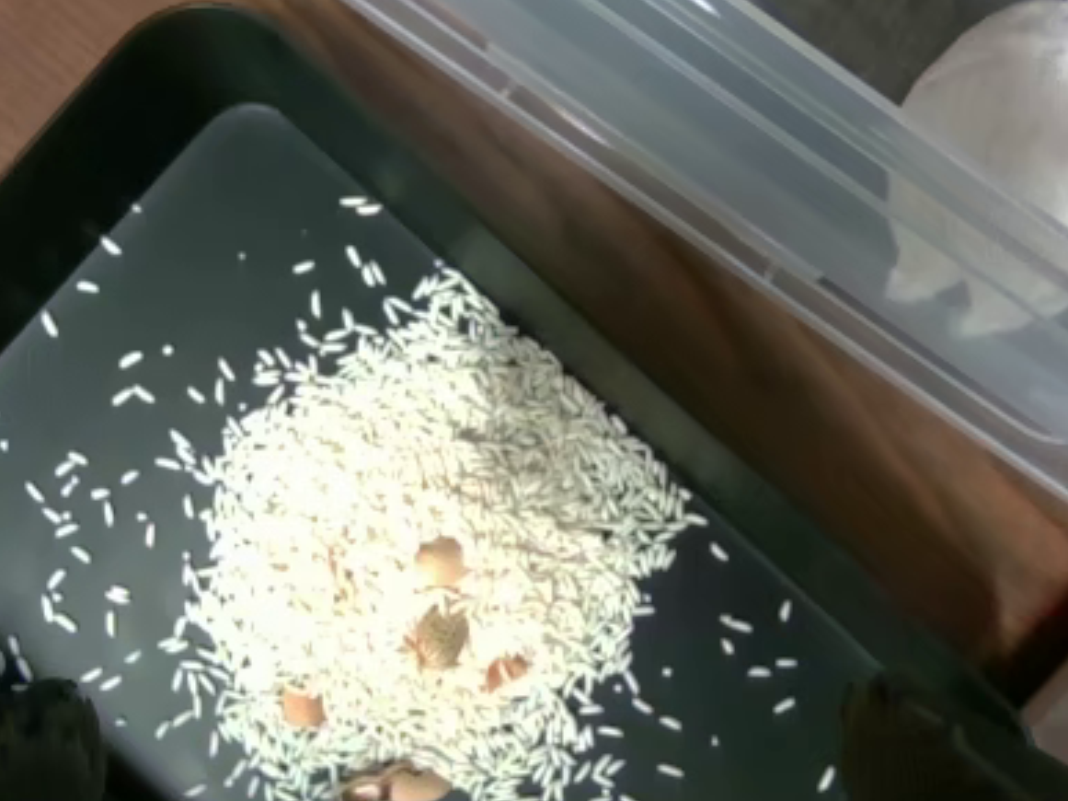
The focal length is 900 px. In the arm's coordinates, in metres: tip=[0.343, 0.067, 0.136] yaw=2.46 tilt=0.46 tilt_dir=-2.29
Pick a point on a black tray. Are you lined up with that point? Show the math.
Black tray: at (208, 98)
Going straight down, the gripper lands at: (447, 541)
Error right in the picture ~ -0.064 m
Error up in the picture ~ 0.114 m
Picture right, in the arm's axes = (cos(yaw), sin(yaw)) = (cos(2.46), sin(2.46)) = (-0.777, 0.630)
Picture up, in the arm's axes = (-sin(yaw), cos(yaw)) = (-0.630, -0.777)
Move = error right * picture right + error up * picture up = -0.064 * (-0.777, 0.630) + 0.114 * (-0.630, -0.777) = (-0.022, -0.129) m
Target = tip + move = (0.343, 0.067) + (-0.022, -0.129) = (0.321, -0.062) m
Length of the move = sqrt((-0.022)**2 + (-0.129)**2) = 0.131 m
Lined up (within 0.02 m)? 0.131 >= 0.02, so no
